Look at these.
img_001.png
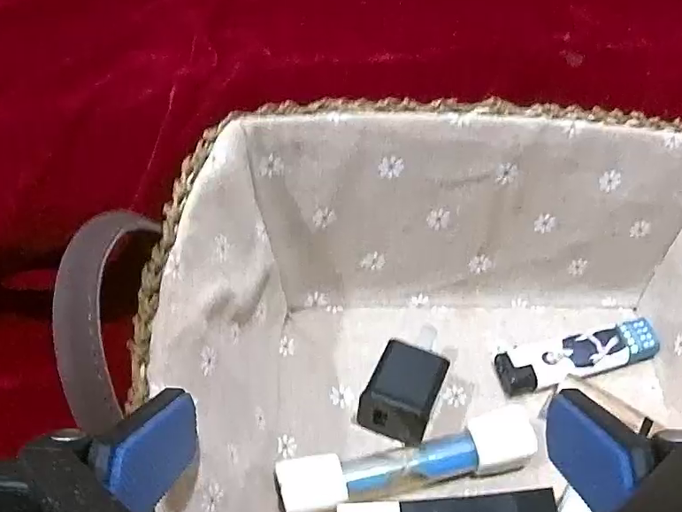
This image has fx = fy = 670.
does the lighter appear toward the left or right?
right
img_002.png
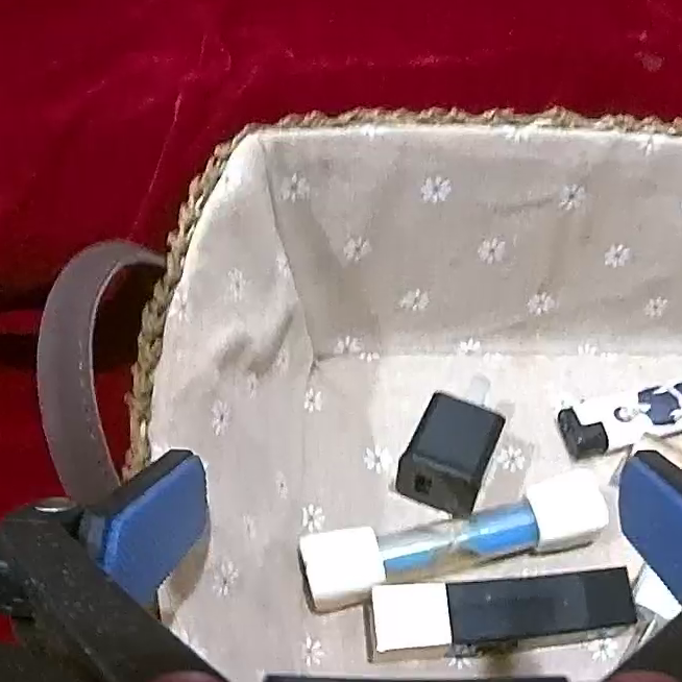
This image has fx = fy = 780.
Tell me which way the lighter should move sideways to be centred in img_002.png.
left
